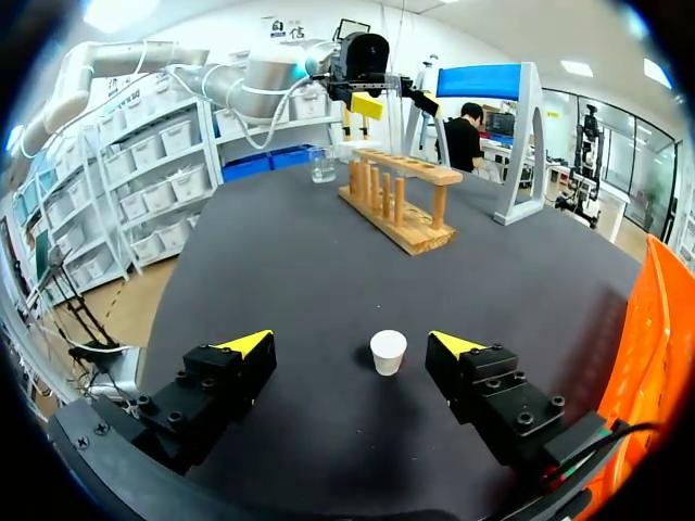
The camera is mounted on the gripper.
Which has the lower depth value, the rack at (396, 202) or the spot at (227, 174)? the rack at (396, 202)
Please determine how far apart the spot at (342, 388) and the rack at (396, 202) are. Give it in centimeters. ~20.3 cm
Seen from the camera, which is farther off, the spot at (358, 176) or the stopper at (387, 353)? the spot at (358, 176)
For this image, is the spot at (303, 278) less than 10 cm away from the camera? no
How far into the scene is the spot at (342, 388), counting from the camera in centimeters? ~13.0 cm
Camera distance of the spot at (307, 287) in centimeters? ~21.7 cm
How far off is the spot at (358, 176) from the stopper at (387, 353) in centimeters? ~29.0 cm
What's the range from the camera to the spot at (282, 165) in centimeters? ~172.3 cm
